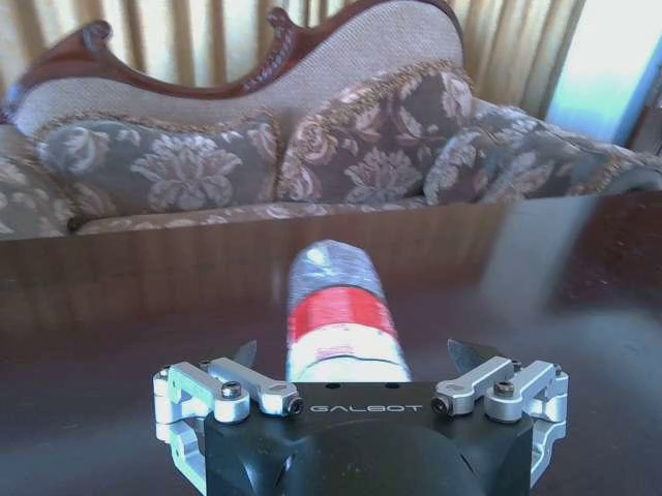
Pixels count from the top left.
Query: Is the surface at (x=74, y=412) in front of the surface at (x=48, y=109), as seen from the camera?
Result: Yep.
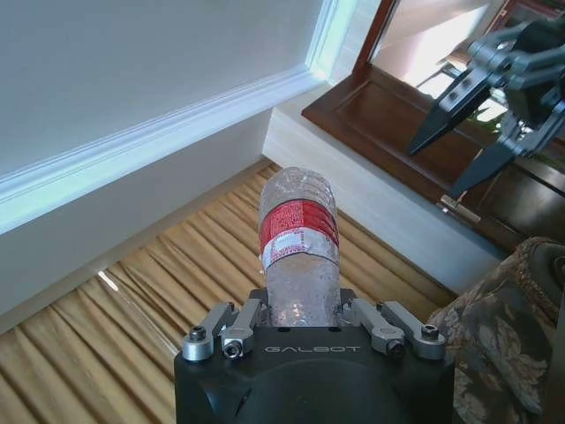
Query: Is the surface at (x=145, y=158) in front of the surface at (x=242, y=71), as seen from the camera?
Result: Yep.
